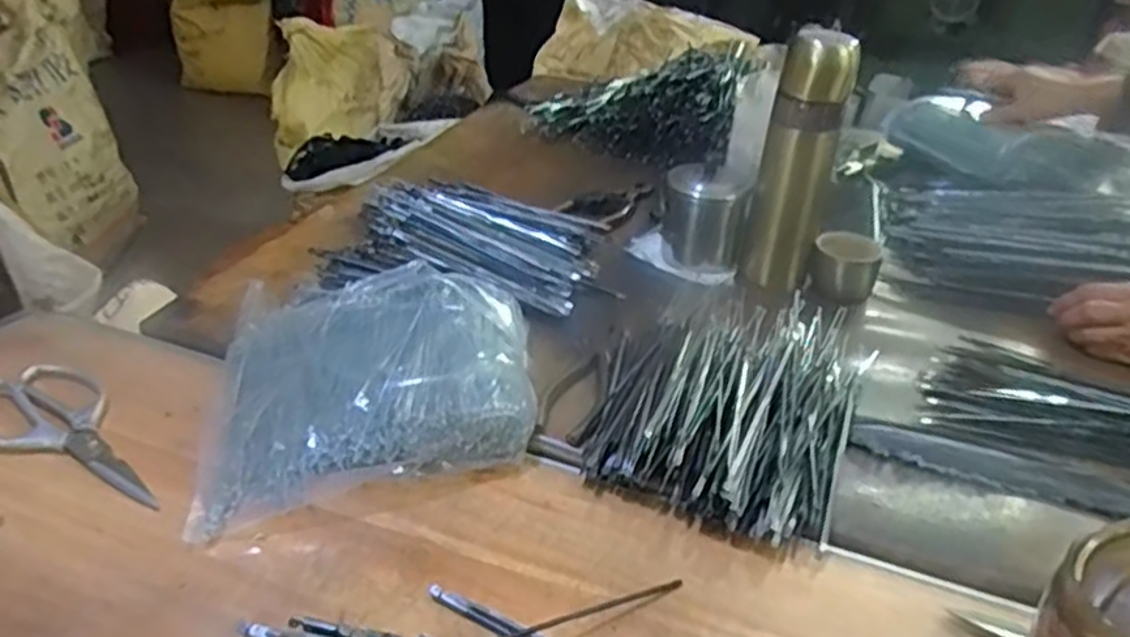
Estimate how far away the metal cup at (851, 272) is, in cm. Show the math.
Opposite edges: (810, 264), (881, 264)
True size ≈ 7.0 cm
Size in the image = 881 − 810 = 71 px
Focal length ≈ 820 px
Distance from the camera = focal length × true size ÷ size in the image = 820 × 7.0 ÷ 71 = 80.8 cm
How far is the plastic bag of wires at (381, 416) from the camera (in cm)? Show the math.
Opposite edges: (203, 440), (529, 352)
True size ≈ 24.8 cm
Size in the image = √((529 − 203)² + (440 − 352)²) = 338 px
Distance from the camera = focal length × true size ÷ size in the image = 820 × 24.8 ÷ 338 = 60.2 cm
